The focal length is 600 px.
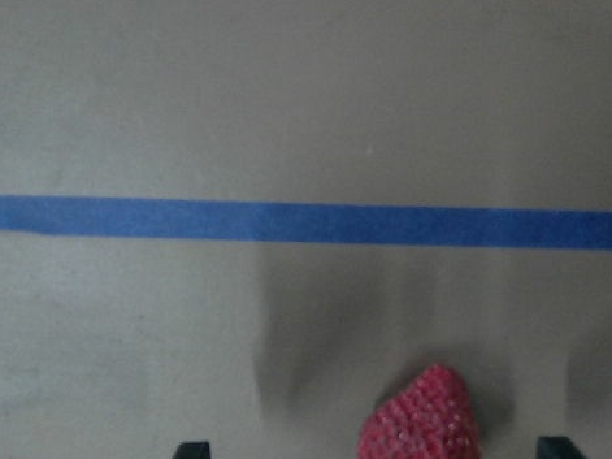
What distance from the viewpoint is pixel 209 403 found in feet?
0.54

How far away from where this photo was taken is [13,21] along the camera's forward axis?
137 millimetres

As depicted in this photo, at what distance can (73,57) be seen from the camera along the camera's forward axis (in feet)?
0.45

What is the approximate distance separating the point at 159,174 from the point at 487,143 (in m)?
0.08

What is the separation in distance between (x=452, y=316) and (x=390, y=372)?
0.89 inches

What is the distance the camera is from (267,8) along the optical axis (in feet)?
0.44

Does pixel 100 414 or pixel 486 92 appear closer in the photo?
pixel 486 92

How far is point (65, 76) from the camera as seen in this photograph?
0.458ft

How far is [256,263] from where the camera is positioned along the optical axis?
0.15m

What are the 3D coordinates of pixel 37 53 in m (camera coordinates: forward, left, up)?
(0.138, 0.060, 0.039)

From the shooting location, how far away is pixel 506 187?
14.2 centimetres

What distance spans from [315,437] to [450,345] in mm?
46

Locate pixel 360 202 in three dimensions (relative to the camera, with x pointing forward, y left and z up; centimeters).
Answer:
(14.5, -1.3, 0.7)

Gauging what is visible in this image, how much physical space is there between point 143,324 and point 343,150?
0.225ft

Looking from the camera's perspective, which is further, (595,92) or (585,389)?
(585,389)

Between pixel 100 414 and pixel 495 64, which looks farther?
pixel 100 414

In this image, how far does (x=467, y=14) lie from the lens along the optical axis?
131 millimetres

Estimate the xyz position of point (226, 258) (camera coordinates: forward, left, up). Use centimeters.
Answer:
(15.1, 2.0, -0.7)

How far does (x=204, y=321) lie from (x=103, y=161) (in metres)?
0.05

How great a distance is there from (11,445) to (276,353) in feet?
0.27

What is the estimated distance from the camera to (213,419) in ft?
0.54
